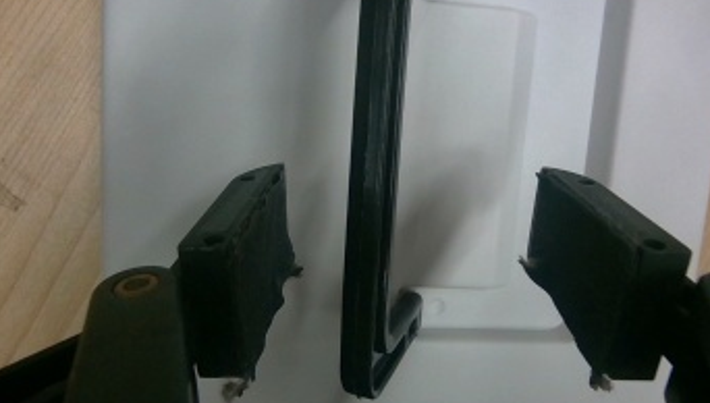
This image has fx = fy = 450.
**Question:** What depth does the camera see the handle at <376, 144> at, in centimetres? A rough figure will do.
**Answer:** Approximately 8 centimetres.

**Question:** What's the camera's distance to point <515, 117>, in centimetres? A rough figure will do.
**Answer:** Approximately 14 centimetres.

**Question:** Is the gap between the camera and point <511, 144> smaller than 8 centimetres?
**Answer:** No.

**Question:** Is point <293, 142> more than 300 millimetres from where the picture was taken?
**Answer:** No.

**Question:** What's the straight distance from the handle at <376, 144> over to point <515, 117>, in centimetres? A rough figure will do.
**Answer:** Approximately 8 centimetres.

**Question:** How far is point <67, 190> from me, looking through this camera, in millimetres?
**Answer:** Approximately 148 millimetres.

